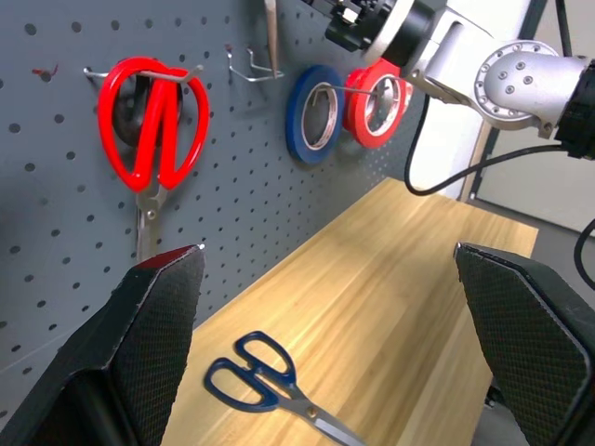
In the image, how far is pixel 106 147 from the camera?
0.217m

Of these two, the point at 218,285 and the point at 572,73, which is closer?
the point at 572,73

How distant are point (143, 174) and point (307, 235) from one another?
33.0 centimetres

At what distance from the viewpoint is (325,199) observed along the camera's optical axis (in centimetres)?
56.1

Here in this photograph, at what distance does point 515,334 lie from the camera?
76 mm

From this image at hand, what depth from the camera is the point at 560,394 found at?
6.3 centimetres

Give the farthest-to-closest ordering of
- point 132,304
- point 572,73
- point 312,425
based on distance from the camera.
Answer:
point 312,425
point 572,73
point 132,304

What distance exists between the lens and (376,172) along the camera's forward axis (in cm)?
69.8

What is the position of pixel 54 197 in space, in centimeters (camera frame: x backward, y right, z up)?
(-23.7, -15.9, 1.8)

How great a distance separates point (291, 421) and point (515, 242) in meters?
0.473

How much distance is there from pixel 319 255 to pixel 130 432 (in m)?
0.454

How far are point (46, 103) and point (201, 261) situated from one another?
0.599 ft

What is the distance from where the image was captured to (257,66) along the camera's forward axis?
332mm

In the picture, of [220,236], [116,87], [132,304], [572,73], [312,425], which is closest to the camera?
[132,304]

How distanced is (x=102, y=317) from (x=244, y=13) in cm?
30.1

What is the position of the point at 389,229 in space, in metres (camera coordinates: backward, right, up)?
(-0.581, 0.145, -0.007)

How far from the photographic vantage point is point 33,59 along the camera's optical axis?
200 mm

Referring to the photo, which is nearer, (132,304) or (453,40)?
(132,304)

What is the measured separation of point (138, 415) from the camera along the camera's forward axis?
0.064 m

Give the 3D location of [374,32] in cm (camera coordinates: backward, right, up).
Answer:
(-28.0, 5.9, 14.8)

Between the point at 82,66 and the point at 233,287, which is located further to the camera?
the point at 233,287

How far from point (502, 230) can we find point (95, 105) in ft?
2.047

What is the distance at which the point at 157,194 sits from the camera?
263 mm
